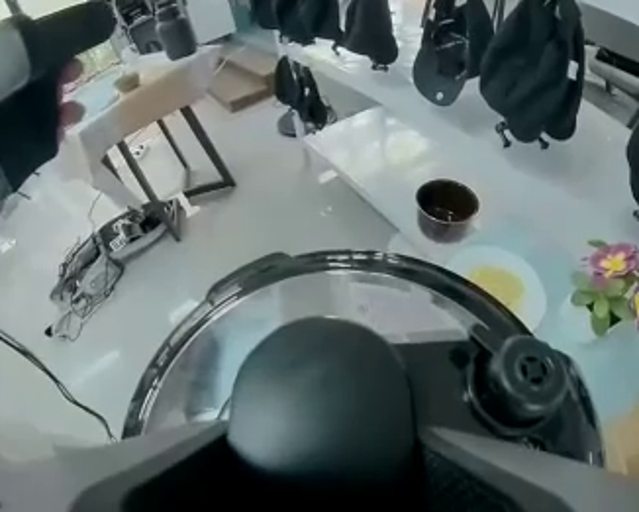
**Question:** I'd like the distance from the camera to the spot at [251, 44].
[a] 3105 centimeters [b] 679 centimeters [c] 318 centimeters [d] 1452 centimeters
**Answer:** [c] 318 centimeters

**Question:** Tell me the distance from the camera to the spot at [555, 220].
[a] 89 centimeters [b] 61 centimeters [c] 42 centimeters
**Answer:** [c] 42 centimeters

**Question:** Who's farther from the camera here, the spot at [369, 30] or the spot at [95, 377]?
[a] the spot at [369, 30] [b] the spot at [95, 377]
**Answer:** [b] the spot at [95, 377]

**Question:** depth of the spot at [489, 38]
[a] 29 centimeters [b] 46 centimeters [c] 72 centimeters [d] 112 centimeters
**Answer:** [b] 46 centimeters

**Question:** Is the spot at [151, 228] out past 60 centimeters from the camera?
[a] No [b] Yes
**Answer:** [b] Yes

